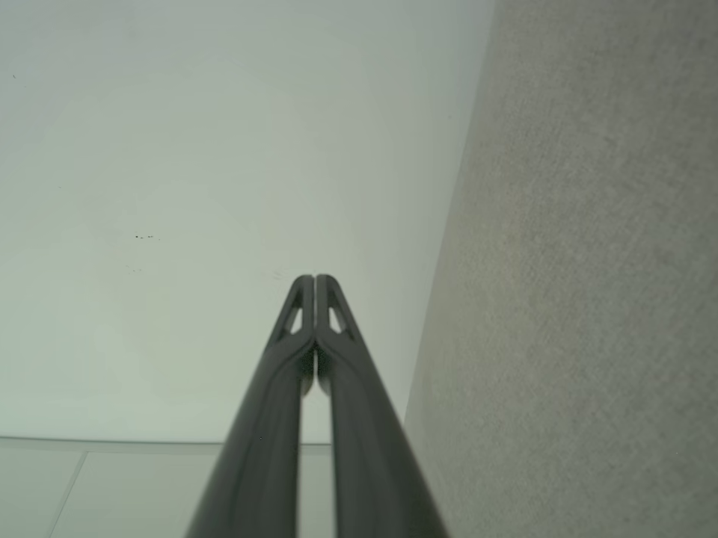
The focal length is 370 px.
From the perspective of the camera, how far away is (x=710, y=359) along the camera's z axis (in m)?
0.138

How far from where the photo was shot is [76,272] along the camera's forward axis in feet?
1.660

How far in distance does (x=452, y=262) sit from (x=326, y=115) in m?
0.243

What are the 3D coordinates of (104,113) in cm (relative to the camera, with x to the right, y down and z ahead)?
(-31.6, -19.5, 41.0)

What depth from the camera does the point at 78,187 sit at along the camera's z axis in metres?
0.446

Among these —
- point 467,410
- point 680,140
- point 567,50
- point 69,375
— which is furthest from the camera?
point 69,375

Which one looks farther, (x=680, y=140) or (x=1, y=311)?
(x=1, y=311)

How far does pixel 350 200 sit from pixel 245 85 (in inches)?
7.73

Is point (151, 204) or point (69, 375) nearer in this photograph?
point (151, 204)

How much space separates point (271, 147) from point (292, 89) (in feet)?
0.242

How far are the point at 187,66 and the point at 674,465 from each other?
0.520 meters

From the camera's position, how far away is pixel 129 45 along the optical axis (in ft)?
1.258

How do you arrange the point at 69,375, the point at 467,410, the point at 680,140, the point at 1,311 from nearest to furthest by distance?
the point at 680,140 < the point at 467,410 < the point at 1,311 < the point at 69,375

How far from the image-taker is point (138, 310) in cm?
55.3

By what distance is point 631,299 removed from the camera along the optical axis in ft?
0.553

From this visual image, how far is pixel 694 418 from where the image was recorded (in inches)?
5.65

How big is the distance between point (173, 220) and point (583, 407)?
19.22 inches

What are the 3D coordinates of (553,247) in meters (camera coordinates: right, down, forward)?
(0.107, -0.012, 0.215)

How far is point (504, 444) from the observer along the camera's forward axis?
0.267m

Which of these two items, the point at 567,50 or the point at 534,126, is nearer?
the point at 567,50

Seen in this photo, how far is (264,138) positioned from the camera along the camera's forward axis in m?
0.448

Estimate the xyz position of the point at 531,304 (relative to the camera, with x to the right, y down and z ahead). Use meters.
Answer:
(0.104, 0.022, 0.235)

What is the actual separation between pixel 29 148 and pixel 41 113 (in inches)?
2.06
